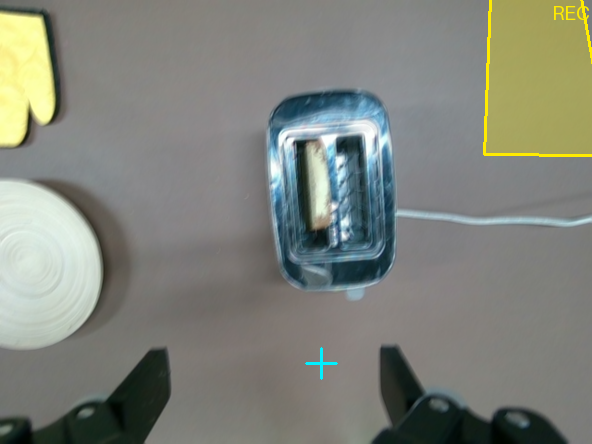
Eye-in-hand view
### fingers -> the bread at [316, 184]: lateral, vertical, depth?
3.4 cm right; 7.5 cm up; 25.0 cm forward.

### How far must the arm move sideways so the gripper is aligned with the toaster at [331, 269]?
5.5 cm right.

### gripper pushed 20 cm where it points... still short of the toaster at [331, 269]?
Yes.

